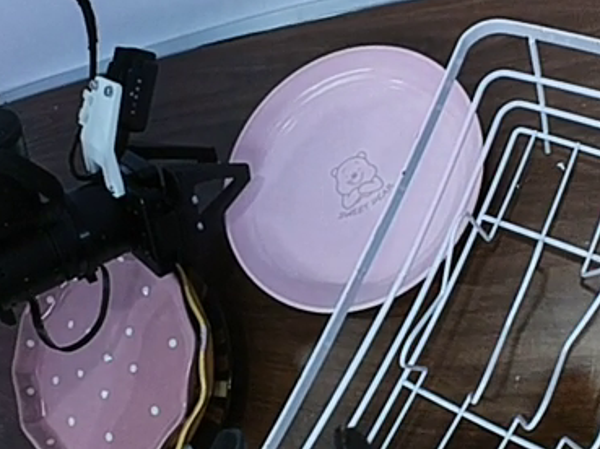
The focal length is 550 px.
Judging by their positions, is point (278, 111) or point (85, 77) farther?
point (85, 77)

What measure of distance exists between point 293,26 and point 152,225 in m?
0.242

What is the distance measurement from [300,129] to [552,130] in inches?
7.64

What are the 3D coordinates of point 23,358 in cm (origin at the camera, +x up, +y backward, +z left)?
(-12.1, -42.5, 23.4)

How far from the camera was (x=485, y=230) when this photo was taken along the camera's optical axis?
34.6 centimetres

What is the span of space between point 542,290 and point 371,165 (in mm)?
152

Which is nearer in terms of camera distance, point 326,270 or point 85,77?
point 326,270

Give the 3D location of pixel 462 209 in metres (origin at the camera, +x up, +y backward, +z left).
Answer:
(0.008, -0.317, -0.096)

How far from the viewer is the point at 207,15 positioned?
0.533 metres

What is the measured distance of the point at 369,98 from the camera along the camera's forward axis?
16.18 inches

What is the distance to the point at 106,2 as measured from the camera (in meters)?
0.530

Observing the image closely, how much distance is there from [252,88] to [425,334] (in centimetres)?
26.8

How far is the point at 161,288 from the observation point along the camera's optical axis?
39.6cm

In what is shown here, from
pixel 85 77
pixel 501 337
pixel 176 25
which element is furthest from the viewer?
pixel 85 77

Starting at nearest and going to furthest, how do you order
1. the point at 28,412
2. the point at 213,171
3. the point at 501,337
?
the point at 501,337
the point at 213,171
the point at 28,412

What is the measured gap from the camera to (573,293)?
0.305m

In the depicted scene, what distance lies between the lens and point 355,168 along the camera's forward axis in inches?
15.87

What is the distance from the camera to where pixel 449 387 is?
32.6 centimetres

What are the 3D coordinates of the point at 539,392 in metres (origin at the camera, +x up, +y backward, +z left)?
(-0.102, -0.298, -0.141)

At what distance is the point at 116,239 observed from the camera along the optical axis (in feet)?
1.138

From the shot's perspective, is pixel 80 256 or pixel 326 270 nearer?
pixel 80 256

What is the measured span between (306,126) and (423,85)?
0.099m

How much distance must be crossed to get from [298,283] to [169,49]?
32.0cm
